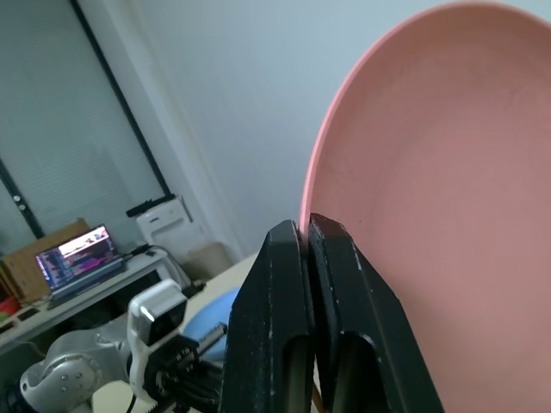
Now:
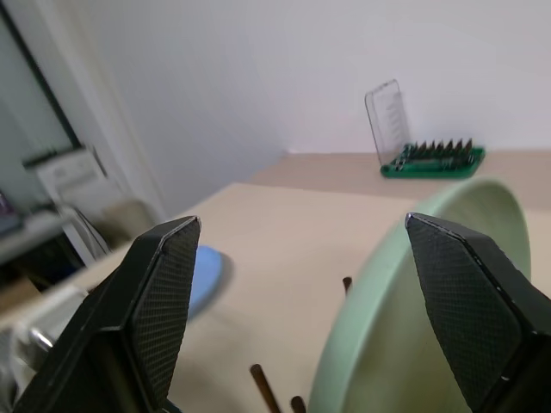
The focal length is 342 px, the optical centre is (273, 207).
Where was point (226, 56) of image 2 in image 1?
[292, 111]
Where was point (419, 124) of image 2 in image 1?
hidden
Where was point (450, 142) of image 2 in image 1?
hidden
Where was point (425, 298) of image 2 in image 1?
on the gripper
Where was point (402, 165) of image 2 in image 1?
hidden
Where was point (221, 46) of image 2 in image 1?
[287, 103]
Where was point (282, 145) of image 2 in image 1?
hidden
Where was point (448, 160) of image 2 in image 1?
hidden
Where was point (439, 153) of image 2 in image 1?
hidden
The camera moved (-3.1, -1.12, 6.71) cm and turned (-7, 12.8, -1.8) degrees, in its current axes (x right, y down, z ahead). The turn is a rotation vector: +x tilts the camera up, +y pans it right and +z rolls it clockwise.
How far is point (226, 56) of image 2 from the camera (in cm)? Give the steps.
Same point in image 1: (292, 111)
Lens distortion: small
Without the rotation = (292, 111) rotated by (7, -12.8, 1.8) degrees = (218, 62)
Disparity in x = 218 - 226 = -8 px, too small to triangulate
Estimated depth: about 88.6 cm
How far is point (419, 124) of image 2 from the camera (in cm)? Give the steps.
Same point in image 1: hidden, so can't triangulate
Estimated depth: about 66.3 cm
